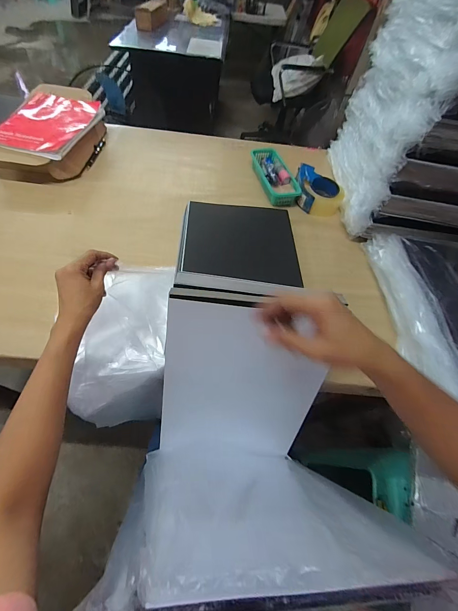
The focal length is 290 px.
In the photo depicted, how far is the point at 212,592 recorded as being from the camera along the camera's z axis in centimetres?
24.0

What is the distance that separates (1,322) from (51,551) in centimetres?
103.9

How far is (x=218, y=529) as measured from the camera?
1.108 feet

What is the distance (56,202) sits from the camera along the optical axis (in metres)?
0.701

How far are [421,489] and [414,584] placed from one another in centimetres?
55.5

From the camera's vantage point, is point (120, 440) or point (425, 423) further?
point (120, 440)

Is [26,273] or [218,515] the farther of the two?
[26,273]

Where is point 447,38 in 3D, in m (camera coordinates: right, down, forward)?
(0.378, -0.469, 0.469)

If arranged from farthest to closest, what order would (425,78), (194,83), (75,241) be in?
(194,83) → (75,241) → (425,78)

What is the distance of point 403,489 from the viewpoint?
0.745 m

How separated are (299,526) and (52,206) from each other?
2.649ft

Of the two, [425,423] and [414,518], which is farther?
[414,518]

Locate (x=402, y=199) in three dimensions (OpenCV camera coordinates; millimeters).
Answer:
(383, -244, 636)

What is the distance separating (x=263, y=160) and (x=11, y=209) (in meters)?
0.736

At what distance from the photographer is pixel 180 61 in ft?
6.463

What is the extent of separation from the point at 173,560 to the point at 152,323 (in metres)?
0.327

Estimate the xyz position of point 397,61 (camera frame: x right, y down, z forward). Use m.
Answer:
(0.373, -0.549, 0.599)

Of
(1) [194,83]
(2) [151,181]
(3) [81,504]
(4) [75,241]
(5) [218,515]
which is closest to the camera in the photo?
(5) [218,515]

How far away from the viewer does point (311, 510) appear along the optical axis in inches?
14.74

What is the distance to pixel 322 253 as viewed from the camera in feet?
2.374

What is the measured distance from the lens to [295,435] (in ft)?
1.893

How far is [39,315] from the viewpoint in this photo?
560 mm

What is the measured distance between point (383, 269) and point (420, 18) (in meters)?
0.514
